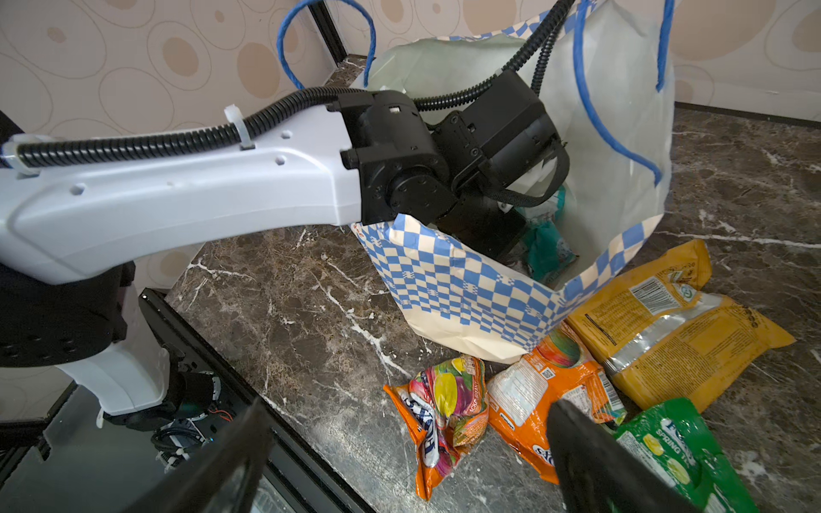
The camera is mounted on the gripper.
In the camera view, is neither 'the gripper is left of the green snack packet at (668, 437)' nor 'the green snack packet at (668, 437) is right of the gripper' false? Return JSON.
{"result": "yes"}
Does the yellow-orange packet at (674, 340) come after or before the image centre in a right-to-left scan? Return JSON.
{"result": "before"}
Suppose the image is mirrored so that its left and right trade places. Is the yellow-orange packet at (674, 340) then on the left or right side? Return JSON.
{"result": "left"}
